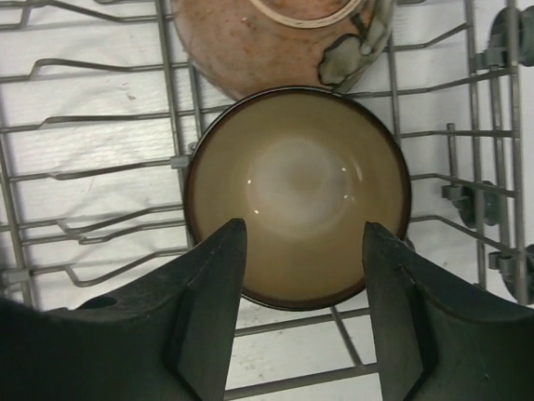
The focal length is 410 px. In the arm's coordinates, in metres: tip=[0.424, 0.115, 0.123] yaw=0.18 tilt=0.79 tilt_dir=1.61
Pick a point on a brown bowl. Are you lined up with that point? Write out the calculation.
Brown bowl: pixel (299, 168)
Where the gripper would land if lowered straight down: (283, 191)
Error right in the picture: about 0.010 m
Error up in the picture: about 0.014 m
Picture right, in the arm's axes = (cos(yaw), sin(yaw)) = (cos(0.18), sin(0.18)) = (0.984, 0.179)
Picture up, in the arm's axes = (-sin(yaw), cos(yaw)) = (-0.179, 0.984)
Move = error right * picture right + error up * picture up = 0.010 * (0.984, 0.179) + 0.014 * (-0.179, 0.984) = (0.007, 0.016) m
Goal = tip + move = (0.424, 0.115) + (0.007, 0.016) = (0.431, 0.131) m
Length of the move = sqrt(0.007^2 + 0.016^2) = 0.017 m
Lined up (within 0.02 m)? 0.017 < 0.02, so yes
